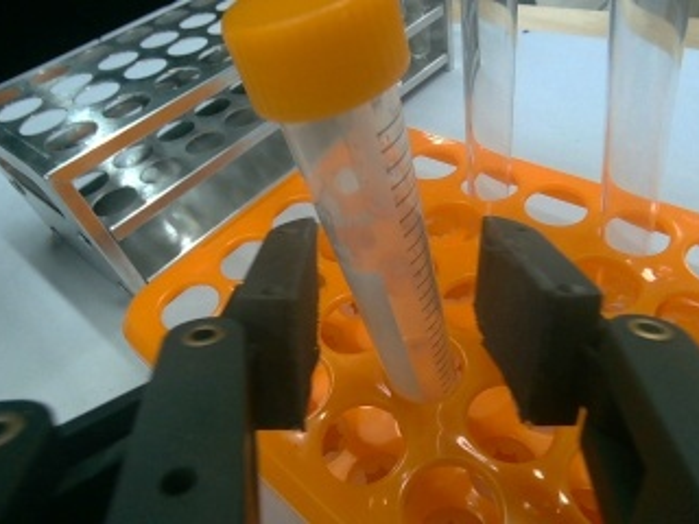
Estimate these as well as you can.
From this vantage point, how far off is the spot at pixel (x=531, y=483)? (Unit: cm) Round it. 9cm
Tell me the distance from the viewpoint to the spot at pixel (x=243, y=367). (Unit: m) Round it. 0.06m
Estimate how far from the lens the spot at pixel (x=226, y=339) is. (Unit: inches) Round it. 3in
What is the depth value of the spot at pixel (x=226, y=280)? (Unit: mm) 143mm
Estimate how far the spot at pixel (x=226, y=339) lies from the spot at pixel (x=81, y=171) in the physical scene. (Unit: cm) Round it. 13cm
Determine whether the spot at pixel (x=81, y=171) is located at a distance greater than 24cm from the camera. no
